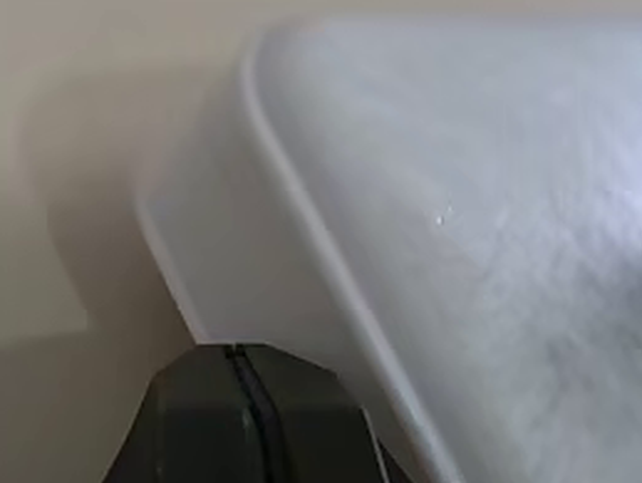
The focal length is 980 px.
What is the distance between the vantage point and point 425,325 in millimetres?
90

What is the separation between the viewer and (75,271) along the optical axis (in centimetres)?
11.9

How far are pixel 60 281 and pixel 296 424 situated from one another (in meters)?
0.053

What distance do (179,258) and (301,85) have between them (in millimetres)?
23

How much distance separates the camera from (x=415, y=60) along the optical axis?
0.111m

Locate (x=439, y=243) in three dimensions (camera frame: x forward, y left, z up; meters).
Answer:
(0.097, -0.011, 0.000)

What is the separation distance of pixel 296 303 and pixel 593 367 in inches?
1.21

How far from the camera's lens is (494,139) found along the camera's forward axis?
0.112 meters

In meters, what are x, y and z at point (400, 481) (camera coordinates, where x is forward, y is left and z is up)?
(0.074, -0.006, -0.018)

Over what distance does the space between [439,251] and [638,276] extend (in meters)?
0.031

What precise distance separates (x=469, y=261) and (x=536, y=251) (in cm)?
1.1

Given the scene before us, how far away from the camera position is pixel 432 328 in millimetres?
90

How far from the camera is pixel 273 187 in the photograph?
0.095 m

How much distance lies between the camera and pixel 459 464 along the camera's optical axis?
0.087m

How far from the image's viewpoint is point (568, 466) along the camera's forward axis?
0.301ft

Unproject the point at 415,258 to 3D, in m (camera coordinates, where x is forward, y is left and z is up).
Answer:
(0.094, -0.009, -0.002)

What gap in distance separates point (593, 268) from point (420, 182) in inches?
0.94

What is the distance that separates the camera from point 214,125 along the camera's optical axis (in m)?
0.101
